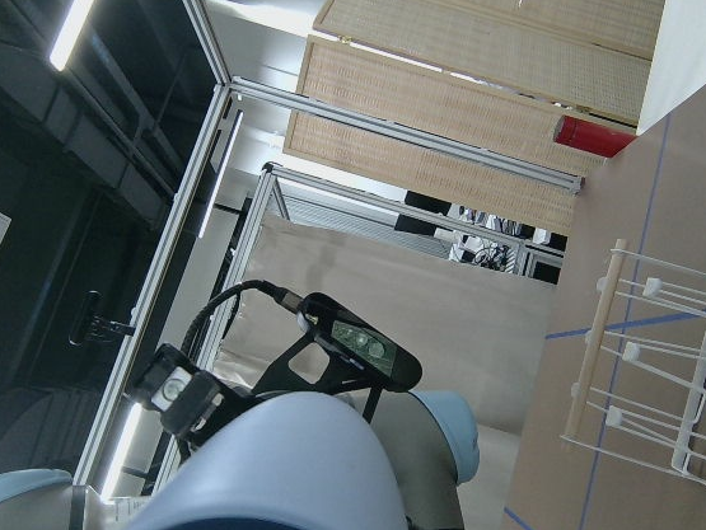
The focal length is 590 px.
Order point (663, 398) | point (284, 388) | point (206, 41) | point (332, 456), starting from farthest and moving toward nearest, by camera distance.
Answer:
point (206, 41)
point (663, 398)
point (284, 388)
point (332, 456)

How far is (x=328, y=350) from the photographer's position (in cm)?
38.2

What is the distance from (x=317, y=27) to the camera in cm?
189.5

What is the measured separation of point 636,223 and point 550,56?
1.139 m

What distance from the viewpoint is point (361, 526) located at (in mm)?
110

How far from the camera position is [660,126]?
1.078 m

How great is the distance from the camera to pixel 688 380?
2.516 ft

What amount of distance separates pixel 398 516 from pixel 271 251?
1.905 meters

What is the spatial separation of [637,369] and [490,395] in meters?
1.055

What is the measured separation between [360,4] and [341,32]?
18.5 centimetres

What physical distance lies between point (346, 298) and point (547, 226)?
2.341ft

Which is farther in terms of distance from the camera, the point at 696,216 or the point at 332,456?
the point at 696,216

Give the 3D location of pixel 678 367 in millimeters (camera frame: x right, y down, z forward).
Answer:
(446, 141, 798)

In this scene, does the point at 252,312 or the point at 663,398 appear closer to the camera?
the point at 663,398

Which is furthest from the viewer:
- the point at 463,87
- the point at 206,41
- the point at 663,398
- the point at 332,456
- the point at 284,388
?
the point at 463,87

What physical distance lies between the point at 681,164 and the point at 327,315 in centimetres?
81.9

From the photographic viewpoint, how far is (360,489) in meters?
0.124

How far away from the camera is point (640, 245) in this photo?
3.364 feet

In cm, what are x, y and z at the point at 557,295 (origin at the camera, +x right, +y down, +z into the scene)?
(48.4, 7.2, 138.3)

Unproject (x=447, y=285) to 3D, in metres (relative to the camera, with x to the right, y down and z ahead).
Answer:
(0.320, 0.069, 1.991)

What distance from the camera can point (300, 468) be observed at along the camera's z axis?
12.1 cm

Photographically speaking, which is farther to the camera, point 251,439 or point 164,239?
point 164,239

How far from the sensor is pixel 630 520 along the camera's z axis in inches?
31.42
